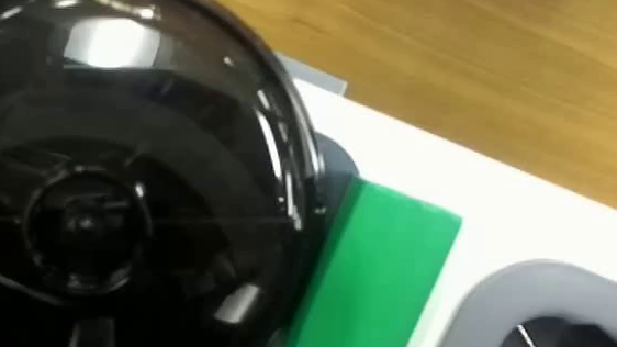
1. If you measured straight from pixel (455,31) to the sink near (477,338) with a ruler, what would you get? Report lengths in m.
0.557
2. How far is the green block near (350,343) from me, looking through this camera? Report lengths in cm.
21.5
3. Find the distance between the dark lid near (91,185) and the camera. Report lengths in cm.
19.8
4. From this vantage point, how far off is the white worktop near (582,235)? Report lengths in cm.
23.8
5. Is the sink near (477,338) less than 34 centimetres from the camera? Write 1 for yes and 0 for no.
1
